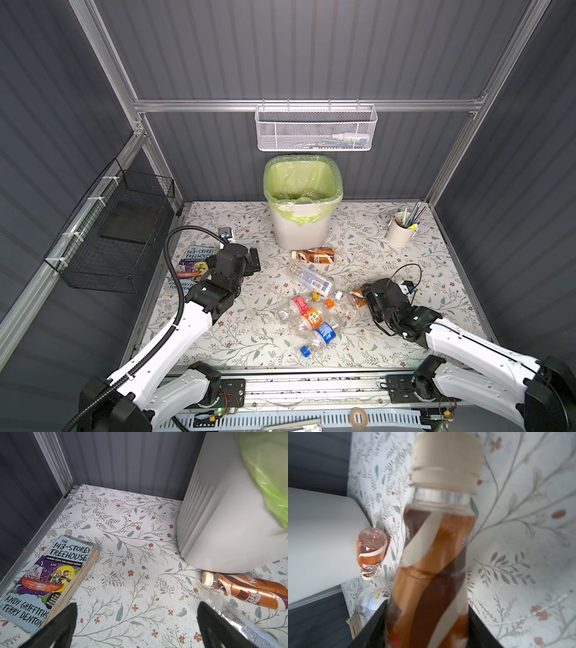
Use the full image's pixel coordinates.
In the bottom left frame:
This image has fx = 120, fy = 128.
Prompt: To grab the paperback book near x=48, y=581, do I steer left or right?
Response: Hmm, left.

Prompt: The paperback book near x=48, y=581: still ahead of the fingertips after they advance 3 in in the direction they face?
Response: Yes

